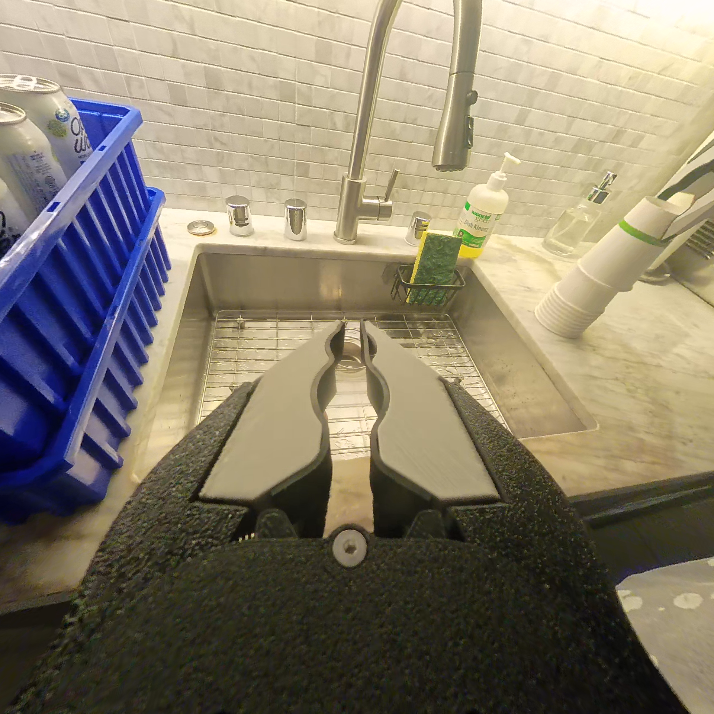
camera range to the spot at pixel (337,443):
522 mm
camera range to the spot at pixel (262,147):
546 mm
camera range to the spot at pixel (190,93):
475 mm
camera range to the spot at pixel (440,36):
478 mm
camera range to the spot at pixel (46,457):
188 mm
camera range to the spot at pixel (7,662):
278 mm
